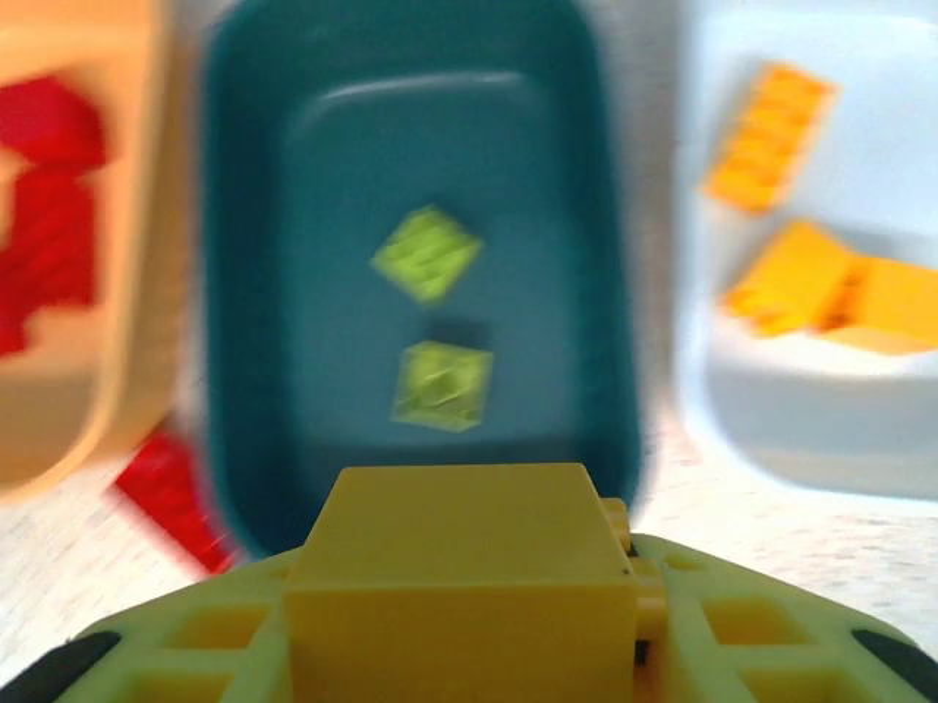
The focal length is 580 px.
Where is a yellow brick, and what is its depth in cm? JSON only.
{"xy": [767, 145], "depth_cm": 25.7}
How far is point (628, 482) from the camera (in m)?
0.205
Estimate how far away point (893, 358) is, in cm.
26.4
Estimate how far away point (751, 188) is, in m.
0.256
